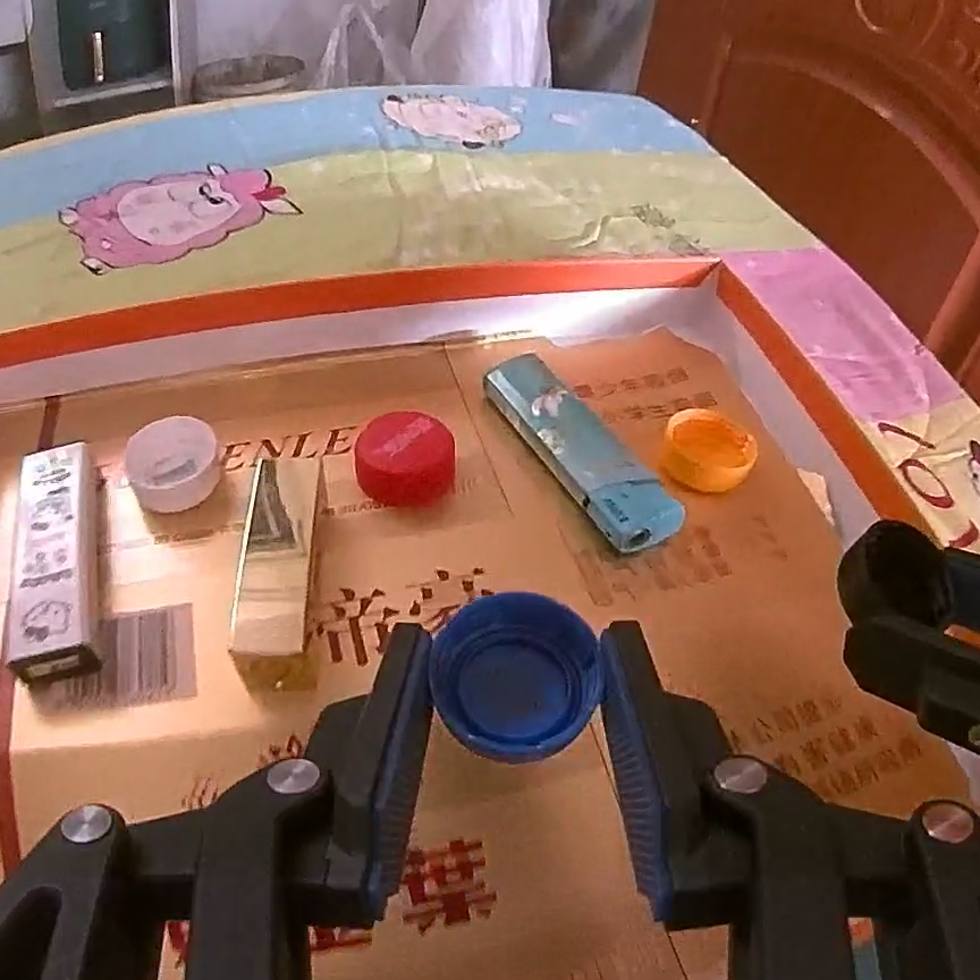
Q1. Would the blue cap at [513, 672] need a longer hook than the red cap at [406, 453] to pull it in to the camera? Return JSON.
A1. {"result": "no"}

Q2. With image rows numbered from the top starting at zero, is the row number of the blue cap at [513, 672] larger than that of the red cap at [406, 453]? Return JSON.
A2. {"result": "yes"}

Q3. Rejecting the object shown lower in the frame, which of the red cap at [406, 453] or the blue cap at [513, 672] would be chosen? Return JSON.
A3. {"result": "the red cap"}

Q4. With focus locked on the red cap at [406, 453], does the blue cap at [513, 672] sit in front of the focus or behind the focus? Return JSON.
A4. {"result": "in front of the focus"}

